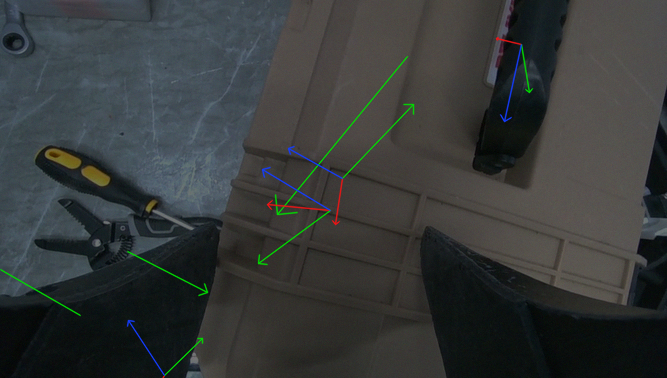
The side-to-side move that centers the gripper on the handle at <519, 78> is 87 mm to the right.
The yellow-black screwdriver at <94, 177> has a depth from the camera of 296 mm.
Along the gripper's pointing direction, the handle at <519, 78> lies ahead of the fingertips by 50 mm.
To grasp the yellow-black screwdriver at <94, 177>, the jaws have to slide left.
